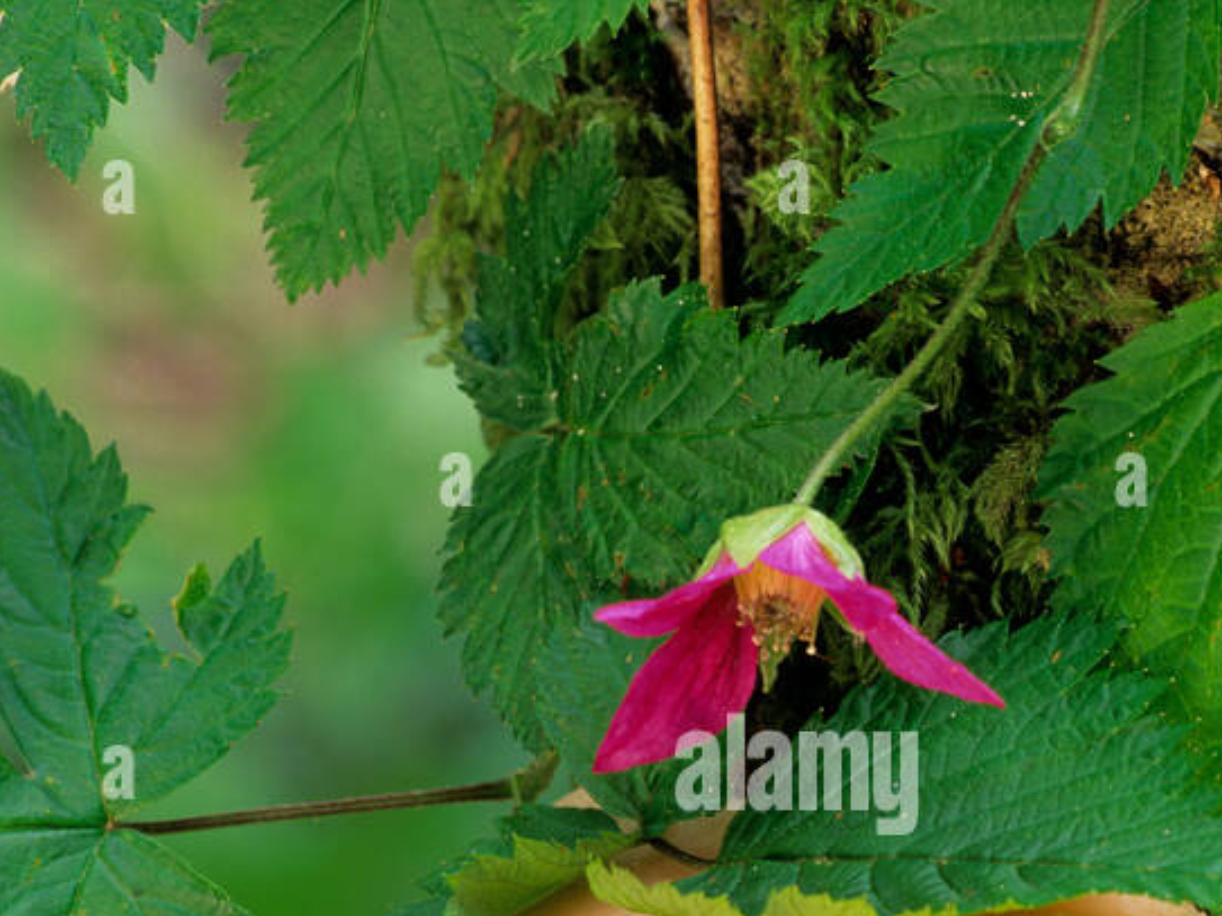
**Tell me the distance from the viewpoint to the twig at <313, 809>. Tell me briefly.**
The twig at <313, 809> lies at roughly 29.0 centimeters from the camera.

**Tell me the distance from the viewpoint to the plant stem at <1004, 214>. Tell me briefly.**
The plant stem at <1004, 214> lies at roughly 26.1 centimeters from the camera.

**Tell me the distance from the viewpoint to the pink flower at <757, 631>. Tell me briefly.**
The pink flower at <757, 631> lies at roughly 24.9 centimeters from the camera.

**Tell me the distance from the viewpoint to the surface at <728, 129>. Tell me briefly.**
The surface at <728, 129> lies at roughly 32.4 centimeters from the camera.

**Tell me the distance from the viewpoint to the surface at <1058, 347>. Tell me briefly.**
The surface at <1058, 347> lies at roughly 30.1 centimeters from the camera.

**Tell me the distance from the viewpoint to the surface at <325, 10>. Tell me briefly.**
The surface at <325, 10> lies at roughly 29.1 centimeters from the camera.

